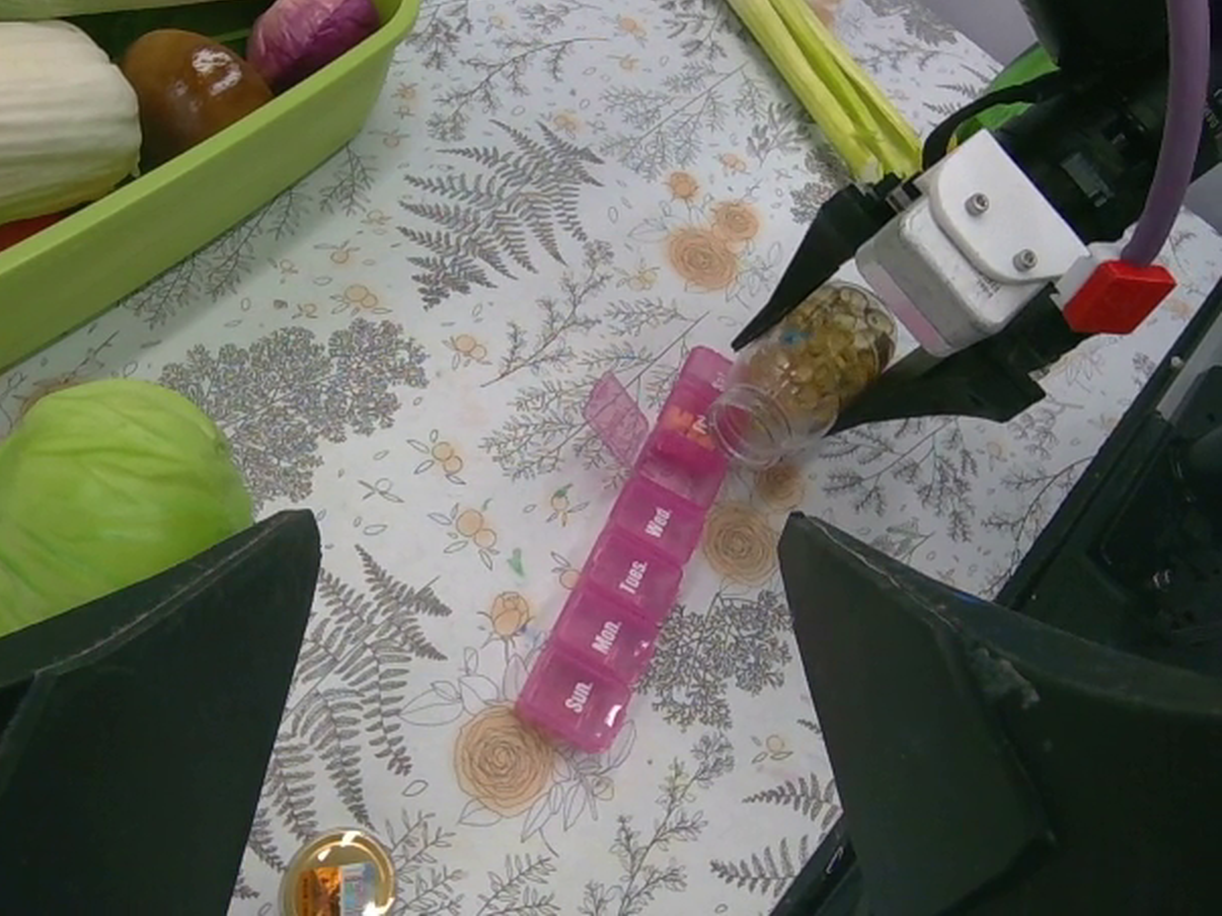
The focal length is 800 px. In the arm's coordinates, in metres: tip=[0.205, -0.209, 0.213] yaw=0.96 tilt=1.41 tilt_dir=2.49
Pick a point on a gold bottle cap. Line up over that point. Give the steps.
Gold bottle cap: at (341, 874)
Going straight down, the gripper lands at: (441, 724)
Offset right in the picture ≈ -0.031 m
Offset up in the picture ≈ -0.053 m
Picture right, in the arm's axes = (cos(yaw), sin(yaw)) = (cos(0.96), sin(0.96)) = (0.574, 0.819)
Picture up, in the arm's axes = (-sin(yaw), cos(yaw)) = (-0.819, 0.574)
Move = offset right * picture right + offset up * picture up = -0.031 * (0.574, 0.819) + (-0.053) * (-0.819, 0.574) = (0.026, -0.056) m
New position = tip + move = (0.205, -0.209) + (0.026, -0.056) = (0.231, -0.265) m
Distance to move = sqrt(0.026^2 + (-0.056)^2) = 0.062 m
Lined up before the move (within 0.02 m)? 0.062 >= 0.02, so no
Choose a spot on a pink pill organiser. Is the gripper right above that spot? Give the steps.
Pink pill organiser: at (598, 651)
Going straight down, the gripper lands at: (441, 724)
Offset right in the picture ≈ 0.058 m
Offset up in the picture ≈ 0.026 m
Picture right, in the arm's axes = (cos(yaw), sin(yaw)) = (cos(0.96), sin(0.96)) = (0.574, 0.819)
Picture up, in the arm's axes = (-sin(yaw), cos(yaw)) = (-0.819, 0.574)
Move = offset right * picture right + offset up * picture up = 0.058 * (0.574, 0.819) + 0.026 * (-0.819, 0.574) = (0.012, 0.062) m
New position = tip + move = (0.205, -0.209) + (0.012, 0.062) = (0.217, -0.147) m
Distance to move = sqrt(0.012^2 + 0.062^2) = 0.063 m
Lined up (within 0.02 m)? 0.063 >= 0.02, so no
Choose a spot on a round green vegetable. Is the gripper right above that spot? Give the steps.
Round green vegetable: at (112, 485)
Going straight down, the gripper lands at: (441, 724)
Offset right in the picture ≈ -0.111 m
Offset up in the picture ≈ 0.045 m
Picture right, in the arm's axes = (cos(yaw), sin(yaw)) = (cos(0.96), sin(0.96)) = (0.574, 0.819)
Picture up, in the arm's axes = (-sin(yaw), cos(yaw)) = (-0.819, 0.574)
Move = offset right * picture right + offset up * picture up = -0.111 * (0.574, 0.819) + 0.045 * (-0.819, 0.574) = (-0.101, -0.065) m
New position = tip + move = (0.205, -0.209) + (-0.101, -0.065) = (0.104, -0.274) m
Distance to move = sqrt((-0.101)^2 + (-0.065)^2) = 0.120 m
Lined up (within 0.02 m)? 0.120 >= 0.02, so no
